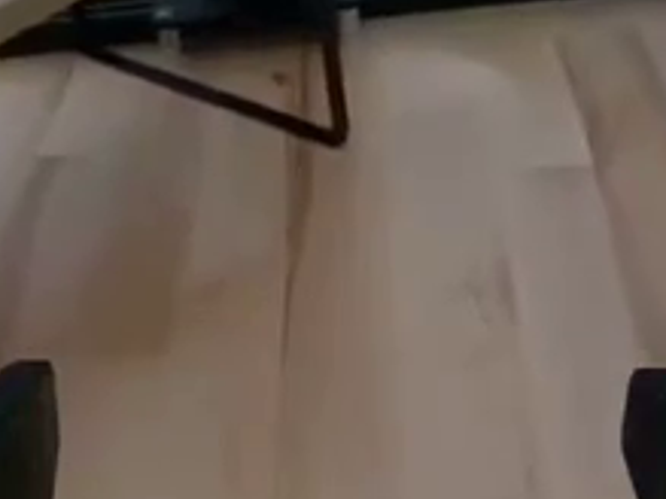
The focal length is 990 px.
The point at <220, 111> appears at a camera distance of 53.1 cm.
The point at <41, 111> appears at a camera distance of 55.4 cm.
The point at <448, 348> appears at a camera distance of 37.9 cm.
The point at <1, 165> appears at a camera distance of 51.6 cm.
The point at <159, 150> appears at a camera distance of 50.9 cm.
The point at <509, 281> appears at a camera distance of 40.4 cm.
